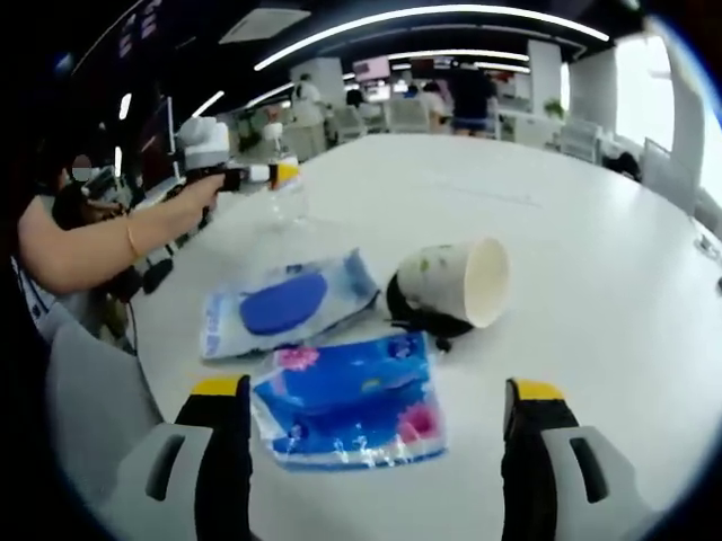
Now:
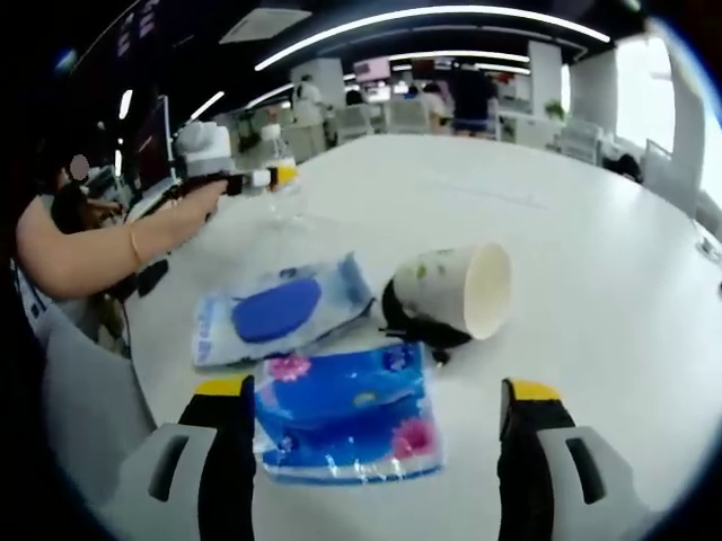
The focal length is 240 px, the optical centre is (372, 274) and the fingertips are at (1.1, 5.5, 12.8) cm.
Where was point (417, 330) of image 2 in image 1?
[421, 321]
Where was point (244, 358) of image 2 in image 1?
[253, 350]
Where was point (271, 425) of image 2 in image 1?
[280, 412]
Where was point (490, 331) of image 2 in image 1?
[489, 321]
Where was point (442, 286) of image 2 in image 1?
[444, 279]
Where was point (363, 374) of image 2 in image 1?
[370, 363]
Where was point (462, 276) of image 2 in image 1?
[462, 269]
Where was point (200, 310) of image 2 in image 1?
[207, 306]
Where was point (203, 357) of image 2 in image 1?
[212, 351]
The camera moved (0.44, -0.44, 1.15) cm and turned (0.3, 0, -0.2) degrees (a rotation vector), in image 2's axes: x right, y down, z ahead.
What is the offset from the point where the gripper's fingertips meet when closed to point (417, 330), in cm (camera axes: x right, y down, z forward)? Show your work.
In image 1: (421, 321)
Lens distortion: small
With the camera's turn undone = (421, 321) rotated by (-0.3, 0, 0.2) degrees = (421, 322)
Shift in y = 322 − 330 = -8 px, too small to triangulate
Estimated depth ≈ 19.4 cm
Right of the camera ≈ 3.8 cm
Down from the camera ≈ 4.7 cm
From the fingertips = (right, down, depth) − fingertips = (3.8, 4.7, 19.4) − (1.1, 5.5, 12.8) = (2.7, -0.8, 6.6) cm
Between the fingers? no
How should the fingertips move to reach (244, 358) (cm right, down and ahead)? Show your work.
In image 1: (253, 350)
Lens distortion: too large to triangulate
Estimated depth ≈ 19.1 cm
Right of the camera ≈ -12.0 cm
Down from the camera ≈ 7.9 cm
From the fingertips = (right, down, depth) − fingertips = (-12.0, 7.9, 19.1) − (1.1, 5.5, 12.8) = (-13.1, 2.4, 6.3) cm
Between the fingers? no
